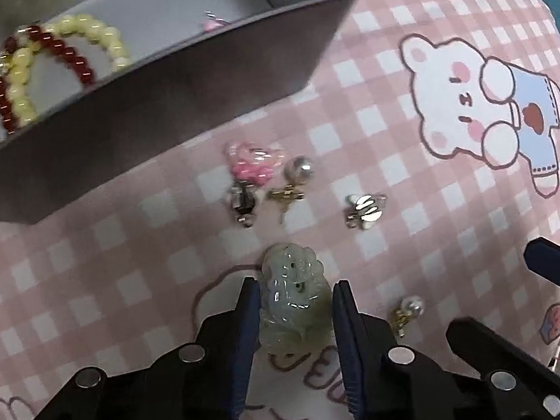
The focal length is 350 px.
### From the camera's viewpoint, should the pink charm at (253, 163) be moved right or left to close the sideways gap to the silver charm at (368, 208)? Answer in JSON.
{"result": "right"}

### Which image direction, right or left, takes a centred tool away from the silver charm at (368, 208)? Answer in JSON.
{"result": "left"}

